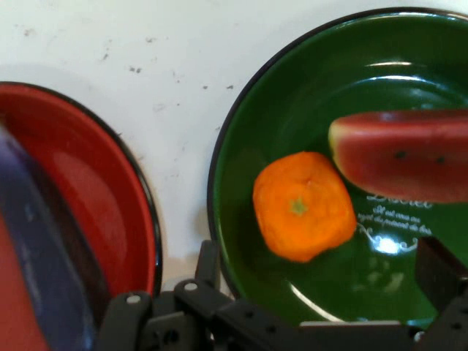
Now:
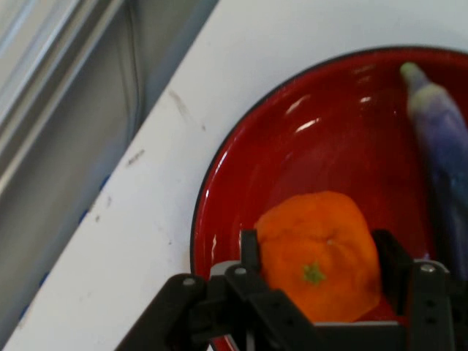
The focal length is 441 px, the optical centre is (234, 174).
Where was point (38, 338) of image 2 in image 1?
out of view
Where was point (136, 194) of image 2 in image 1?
out of view
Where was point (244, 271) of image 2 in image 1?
on the gripper
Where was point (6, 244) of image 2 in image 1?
out of view
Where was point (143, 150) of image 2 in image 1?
out of view
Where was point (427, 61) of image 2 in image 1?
out of view
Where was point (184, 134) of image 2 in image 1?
out of view
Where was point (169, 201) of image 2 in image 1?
out of view
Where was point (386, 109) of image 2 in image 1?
out of view
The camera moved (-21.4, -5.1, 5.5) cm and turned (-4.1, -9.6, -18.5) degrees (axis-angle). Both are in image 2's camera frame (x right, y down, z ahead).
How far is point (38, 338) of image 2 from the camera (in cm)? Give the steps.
Same point in image 1: out of view, so can't triangulate
Depth by eye ≈ 34.3 cm
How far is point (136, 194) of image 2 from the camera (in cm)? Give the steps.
Same point in image 1: out of view, so can't triangulate
Depth by eye ≈ 34.2 cm
